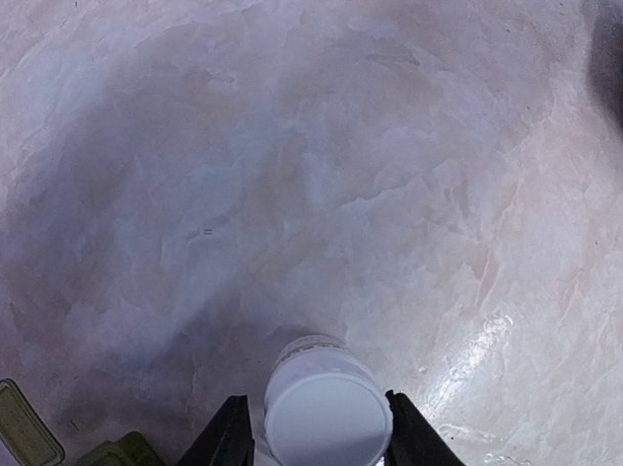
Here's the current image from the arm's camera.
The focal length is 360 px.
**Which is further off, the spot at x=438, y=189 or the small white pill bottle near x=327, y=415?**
spot at x=438, y=189

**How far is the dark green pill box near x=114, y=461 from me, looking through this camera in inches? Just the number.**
3.8

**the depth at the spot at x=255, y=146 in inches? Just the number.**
5.6

